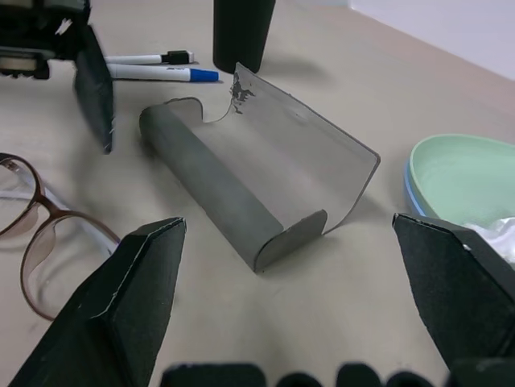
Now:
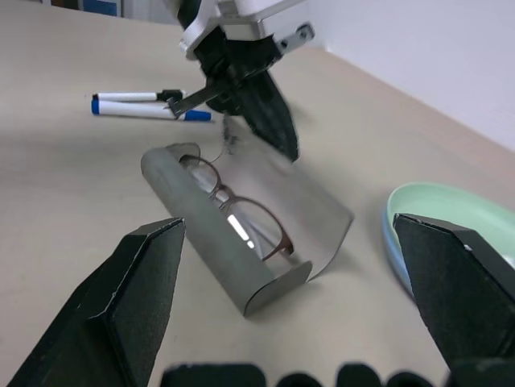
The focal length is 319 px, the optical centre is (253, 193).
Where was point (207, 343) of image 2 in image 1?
[212, 299]
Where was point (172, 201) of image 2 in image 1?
[172, 158]
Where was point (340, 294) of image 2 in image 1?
[359, 249]
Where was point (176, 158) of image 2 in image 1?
[176, 114]
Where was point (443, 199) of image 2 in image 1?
[475, 148]
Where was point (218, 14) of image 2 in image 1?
out of view
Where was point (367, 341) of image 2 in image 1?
[389, 297]
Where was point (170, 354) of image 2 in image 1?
hidden
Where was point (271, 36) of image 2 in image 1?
out of view
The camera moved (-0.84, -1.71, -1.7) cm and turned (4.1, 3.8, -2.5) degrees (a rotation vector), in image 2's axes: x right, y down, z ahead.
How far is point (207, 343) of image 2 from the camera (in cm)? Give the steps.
In image 1: (212, 299)
Lens distortion: small
With the camera's turn undone = (212, 299) rotated by (-4.1, -3.8, 2.5) degrees = (184, 324)
Disparity in x = 184 - 207 = -23 px
Pixels from centre = 184 - 253 = -69 px
Depth = (focal length * move right - pixels from centre * move ahead) / disparity = (319 * (-0.84) - (-69) * (-1.7)) / (-23) = (-267.96 - 117.3) / (-23) = -385.26 / (-23) = 16.8 cm
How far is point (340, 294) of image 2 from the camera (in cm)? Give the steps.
In image 1: (359, 249)
Lens distortion: small
With the camera's turn undone = (359, 249) rotated by (-4.1, -3.8, 2.5) degrees = (334, 276)
Disparity in y = 276 - 294 = -18 px
Pixels from centre = 276 - 193 = 83 px
Depth = (focal length * move down - pixels from centre * move ahead) / disparity = (319 * (-1.71) - 83 * (-1.7)) / (-18) = (-545.49 - (-141.1)) / (-18) = -404.39 / (-18) = 22.5 cm
